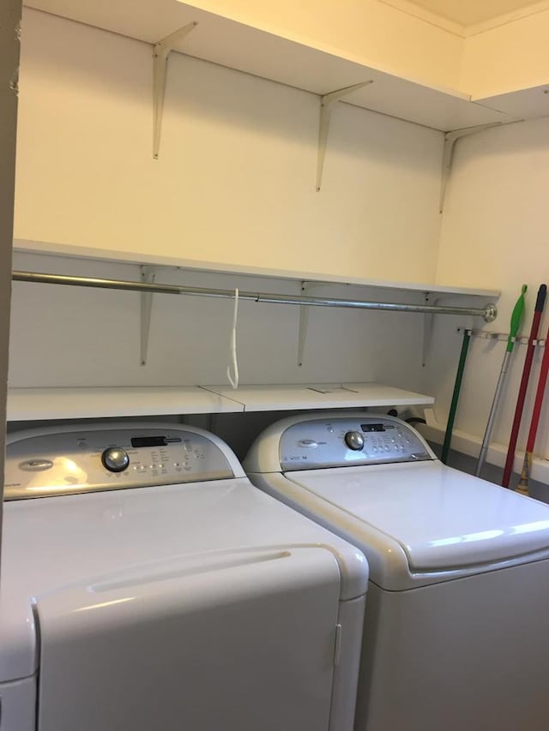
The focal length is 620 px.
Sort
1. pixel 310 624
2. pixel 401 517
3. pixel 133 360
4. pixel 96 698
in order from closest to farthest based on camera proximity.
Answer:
pixel 96 698
pixel 310 624
pixel 401 517
pixel 133 360

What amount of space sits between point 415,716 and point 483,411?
1.20 m

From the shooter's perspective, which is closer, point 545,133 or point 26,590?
point 26,590

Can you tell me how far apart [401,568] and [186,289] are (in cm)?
94

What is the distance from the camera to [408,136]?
2346mm

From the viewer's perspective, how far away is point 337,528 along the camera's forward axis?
151 cm

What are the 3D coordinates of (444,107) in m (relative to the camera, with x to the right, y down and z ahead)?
(0.58, -0.89, 2.12)

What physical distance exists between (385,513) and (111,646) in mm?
788

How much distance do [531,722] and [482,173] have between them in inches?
71.6

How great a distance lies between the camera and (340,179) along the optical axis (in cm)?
221

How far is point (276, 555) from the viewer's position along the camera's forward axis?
127 cm

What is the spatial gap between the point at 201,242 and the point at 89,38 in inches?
25.0

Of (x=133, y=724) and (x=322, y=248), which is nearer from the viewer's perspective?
(x=133, y=724)

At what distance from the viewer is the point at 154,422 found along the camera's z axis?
175 centimetres

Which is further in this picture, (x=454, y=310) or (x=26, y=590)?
(x=454, y=310)

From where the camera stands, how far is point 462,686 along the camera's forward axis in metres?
1.49

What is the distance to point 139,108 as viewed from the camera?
1793 millimetres

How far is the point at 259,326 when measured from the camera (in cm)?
214

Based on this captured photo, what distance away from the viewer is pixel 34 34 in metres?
1.62

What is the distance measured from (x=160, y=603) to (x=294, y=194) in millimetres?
1465

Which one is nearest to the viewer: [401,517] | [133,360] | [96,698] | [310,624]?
[96,698]

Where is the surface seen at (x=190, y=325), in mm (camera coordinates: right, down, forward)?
(-271, -131, 1998)

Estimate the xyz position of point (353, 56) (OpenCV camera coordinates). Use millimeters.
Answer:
(229, -891, 1778)
